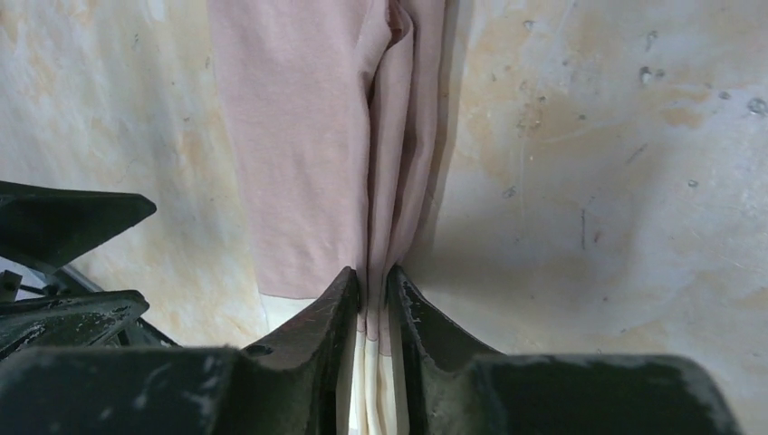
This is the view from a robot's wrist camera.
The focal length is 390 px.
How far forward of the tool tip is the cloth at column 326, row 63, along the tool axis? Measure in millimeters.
Roughly 45 millimeters.

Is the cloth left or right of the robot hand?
That's left.

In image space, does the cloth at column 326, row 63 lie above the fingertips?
Yes.

